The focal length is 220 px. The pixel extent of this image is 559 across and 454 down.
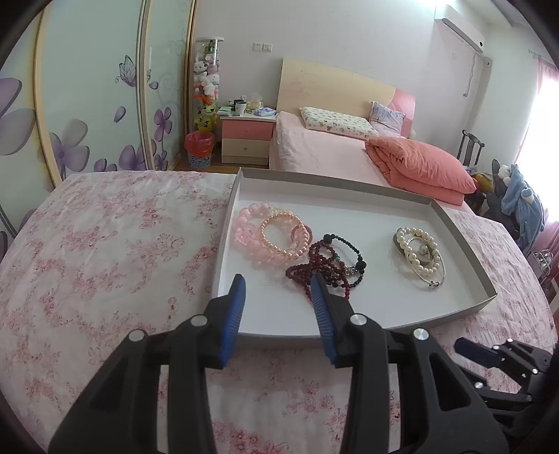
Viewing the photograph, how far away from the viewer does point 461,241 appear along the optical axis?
9.22 inches

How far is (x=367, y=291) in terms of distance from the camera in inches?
7.48

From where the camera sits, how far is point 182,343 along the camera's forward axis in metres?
0.062

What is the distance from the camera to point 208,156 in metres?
1.722

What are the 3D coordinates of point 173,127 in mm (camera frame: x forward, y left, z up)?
(1554, 910, 871)

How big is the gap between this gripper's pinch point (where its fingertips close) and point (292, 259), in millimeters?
71

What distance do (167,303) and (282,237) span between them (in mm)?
132

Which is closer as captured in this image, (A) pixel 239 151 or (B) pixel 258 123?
(B) pixel 258 123

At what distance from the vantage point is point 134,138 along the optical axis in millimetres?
1023

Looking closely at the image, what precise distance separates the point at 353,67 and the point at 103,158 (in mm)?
2163

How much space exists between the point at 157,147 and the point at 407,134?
2.433 m

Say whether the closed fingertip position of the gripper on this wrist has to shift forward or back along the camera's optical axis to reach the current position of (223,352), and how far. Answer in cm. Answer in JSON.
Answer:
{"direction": "back", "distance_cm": 6.5}

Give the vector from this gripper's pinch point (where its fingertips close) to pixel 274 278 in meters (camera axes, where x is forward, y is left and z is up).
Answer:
(0.059, 0.004, -0.010)

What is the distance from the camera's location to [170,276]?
6.84 inches

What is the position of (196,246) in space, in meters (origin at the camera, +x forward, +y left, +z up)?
(0.205, 0.082, -0.019)

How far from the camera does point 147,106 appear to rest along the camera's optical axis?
1021 mm

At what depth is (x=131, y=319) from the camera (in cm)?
13.4

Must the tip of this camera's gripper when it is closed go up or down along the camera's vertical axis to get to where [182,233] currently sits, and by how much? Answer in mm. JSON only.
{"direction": "up", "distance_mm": 29}

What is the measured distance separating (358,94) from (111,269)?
7.391 feet

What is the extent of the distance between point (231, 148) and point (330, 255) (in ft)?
5.813

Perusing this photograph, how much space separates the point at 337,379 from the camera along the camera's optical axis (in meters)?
0.127

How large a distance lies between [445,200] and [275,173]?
1327mm

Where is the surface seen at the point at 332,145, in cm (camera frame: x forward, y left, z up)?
(136.5, -36.6, 56.4)

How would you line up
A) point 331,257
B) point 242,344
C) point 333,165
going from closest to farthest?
point 242,344 < point 331,257 < point 333,165

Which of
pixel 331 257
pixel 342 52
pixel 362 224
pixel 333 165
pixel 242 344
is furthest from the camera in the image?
pixel 342 52

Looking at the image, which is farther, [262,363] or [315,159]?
[315,159]

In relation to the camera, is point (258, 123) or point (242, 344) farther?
point (258, 123)
